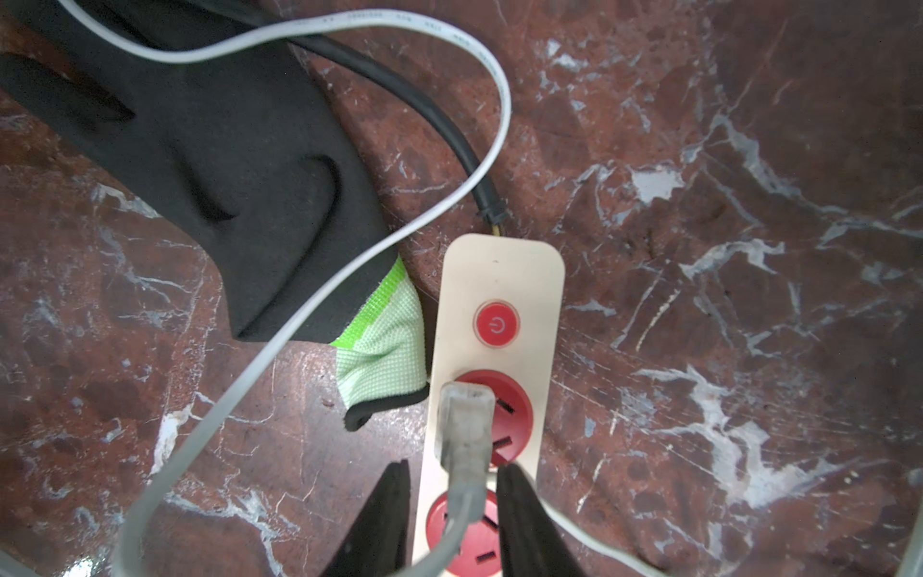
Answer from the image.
Input: How far in front of the end effector tip, along its axis, is the red button, in centimeters?
Output: Roughly 4.3 cm.
Input: Project the fingertip-to-power strip vector onto the approach axis: how long is it, in centimeters?
Output: Roughly 4.8 cm.
Input: what in-plane offset gets the end effector aligned with the power strip in the wrist cam view
[centimeters]
Output: 1.8 cm to the right and 3.8 cm up.
Input: how far left right up down to get on the red button
[centimeters]
Output: 1.6 cm to the right and 2.4 cm up.
